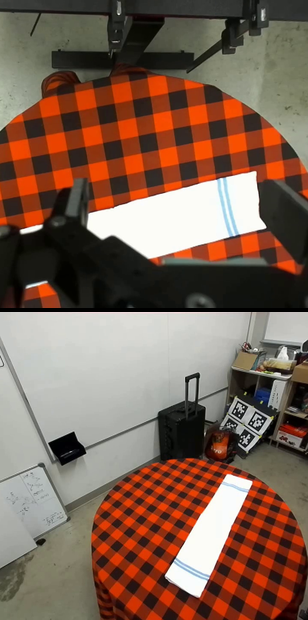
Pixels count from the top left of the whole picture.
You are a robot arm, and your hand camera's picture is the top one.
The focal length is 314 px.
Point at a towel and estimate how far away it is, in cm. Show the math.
Pixel: (177, 214)
Edge pixels: (169, 191), (184, 249)
Apparent size = √((184 − 169)² + (249 − 191)²) = 60 px
Actual size ≈ 14.4 cm
Depth = focal length × actual size / apparent size = 314 × 14.4 / 60 = 75.4 cm
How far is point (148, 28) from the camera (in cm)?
75.5
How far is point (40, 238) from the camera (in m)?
0.12
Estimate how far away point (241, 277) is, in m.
0.09
